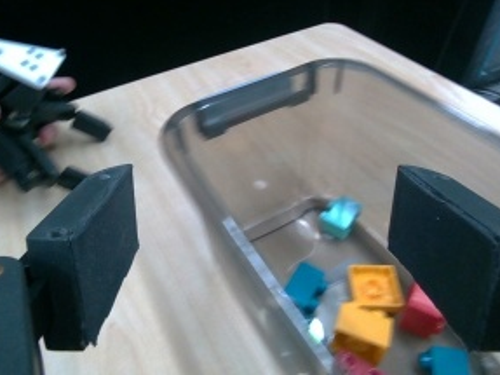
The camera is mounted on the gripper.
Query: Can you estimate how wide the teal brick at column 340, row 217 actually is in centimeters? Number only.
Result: 2.7
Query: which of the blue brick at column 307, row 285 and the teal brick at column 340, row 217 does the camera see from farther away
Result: teal brick
